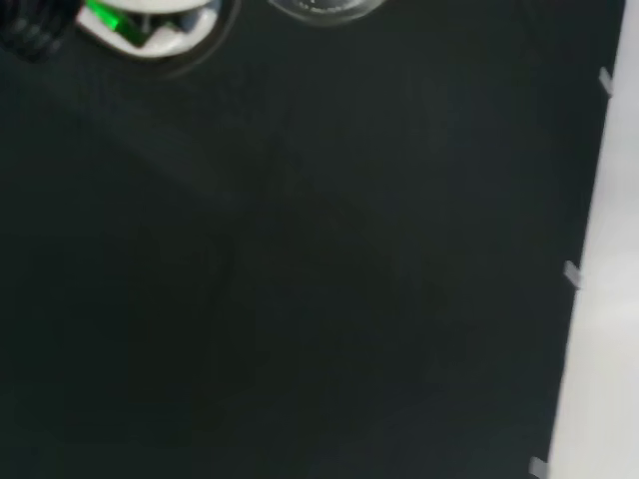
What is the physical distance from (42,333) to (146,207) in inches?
3.50

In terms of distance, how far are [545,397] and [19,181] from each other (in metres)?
0.591

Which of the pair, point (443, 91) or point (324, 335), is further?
point (443, 91)

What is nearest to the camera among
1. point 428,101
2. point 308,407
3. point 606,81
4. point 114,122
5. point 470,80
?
point 114,122

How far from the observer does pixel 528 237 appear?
2.223 feet

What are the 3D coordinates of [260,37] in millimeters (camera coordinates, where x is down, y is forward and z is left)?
(-139, 419, 42)

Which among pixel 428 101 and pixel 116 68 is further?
pixel 428 101

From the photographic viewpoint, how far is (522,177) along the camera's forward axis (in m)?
0.673

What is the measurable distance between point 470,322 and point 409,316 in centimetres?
9.6

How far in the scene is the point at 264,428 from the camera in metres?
0.411

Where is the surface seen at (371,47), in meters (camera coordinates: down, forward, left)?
(-0.158, 0.501, -0.041)

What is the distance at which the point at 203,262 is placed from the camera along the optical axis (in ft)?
1.253

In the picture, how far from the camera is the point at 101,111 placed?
0.339 m

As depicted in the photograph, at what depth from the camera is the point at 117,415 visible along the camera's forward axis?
340 millimetres

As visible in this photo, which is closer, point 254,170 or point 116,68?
point 116,68

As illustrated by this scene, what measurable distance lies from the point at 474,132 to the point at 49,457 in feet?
1.531

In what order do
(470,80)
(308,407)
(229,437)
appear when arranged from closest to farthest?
(229,437)
(308,407)
(470,80)

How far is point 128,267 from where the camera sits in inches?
13.67

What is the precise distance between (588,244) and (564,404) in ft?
0.664

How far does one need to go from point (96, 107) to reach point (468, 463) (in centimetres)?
45.4

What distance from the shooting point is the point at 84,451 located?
0.326m

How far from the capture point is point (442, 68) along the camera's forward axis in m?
0.571

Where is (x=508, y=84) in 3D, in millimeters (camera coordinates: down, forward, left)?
(-167, 656, -199)
